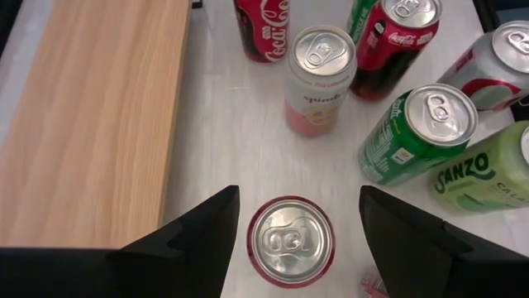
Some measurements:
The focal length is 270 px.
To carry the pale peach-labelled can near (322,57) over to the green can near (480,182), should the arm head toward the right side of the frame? yes
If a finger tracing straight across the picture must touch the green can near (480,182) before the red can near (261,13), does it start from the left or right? right
